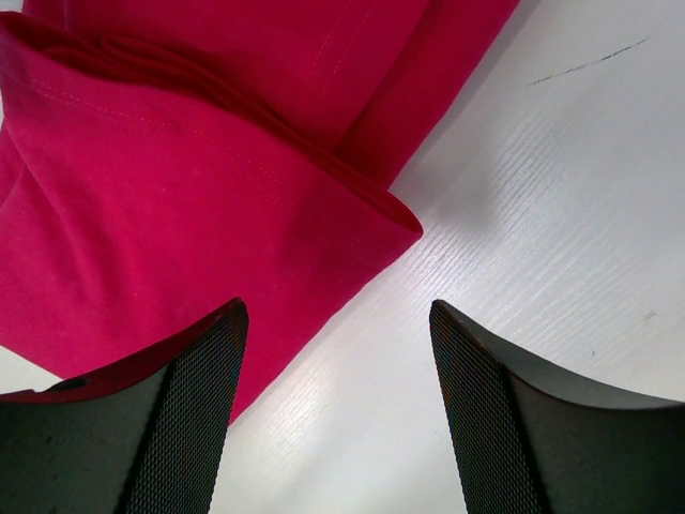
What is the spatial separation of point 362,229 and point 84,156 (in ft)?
0.38

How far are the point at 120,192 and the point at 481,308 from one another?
0.17 meters

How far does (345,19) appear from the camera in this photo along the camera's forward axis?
0.14 meters

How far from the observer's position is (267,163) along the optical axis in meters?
0.15

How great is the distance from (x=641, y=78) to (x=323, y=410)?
0.21 m

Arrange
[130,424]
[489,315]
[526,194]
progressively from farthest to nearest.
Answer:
[489,315], [526,194], [130,424]

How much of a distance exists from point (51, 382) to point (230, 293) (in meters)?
0.19

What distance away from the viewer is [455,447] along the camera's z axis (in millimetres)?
118

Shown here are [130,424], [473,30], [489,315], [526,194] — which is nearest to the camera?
[130,424]

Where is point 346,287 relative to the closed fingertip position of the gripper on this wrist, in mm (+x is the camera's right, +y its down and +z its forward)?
(4, -5, 25)

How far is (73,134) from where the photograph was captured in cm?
15.7

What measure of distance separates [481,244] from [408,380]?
0.09m

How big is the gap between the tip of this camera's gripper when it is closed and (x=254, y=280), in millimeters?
48

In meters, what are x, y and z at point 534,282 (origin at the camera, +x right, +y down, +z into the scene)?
(0.083, 0.011, 0.183)

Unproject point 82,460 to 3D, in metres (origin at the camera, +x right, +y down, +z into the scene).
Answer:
(-0.036, 0.029, 0.058)

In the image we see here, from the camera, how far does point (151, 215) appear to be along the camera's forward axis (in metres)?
0.18

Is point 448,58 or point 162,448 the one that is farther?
point 448,58

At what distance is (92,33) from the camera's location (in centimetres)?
14.4

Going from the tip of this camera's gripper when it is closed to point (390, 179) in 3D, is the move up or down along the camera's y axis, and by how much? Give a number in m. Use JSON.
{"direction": "up", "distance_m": 0.048}

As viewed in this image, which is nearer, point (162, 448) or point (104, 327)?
point (162, 448)

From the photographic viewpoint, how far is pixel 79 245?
19.1 cm

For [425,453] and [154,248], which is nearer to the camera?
[154,248]

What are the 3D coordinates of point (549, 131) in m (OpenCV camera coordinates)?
(0.077, -0.047, 0.156)

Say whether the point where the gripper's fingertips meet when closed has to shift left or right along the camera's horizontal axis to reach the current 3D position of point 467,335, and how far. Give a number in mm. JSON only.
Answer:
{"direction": "right", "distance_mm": 34}

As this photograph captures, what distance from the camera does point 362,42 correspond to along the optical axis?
0.14 m

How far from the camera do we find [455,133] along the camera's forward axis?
0.534 ft
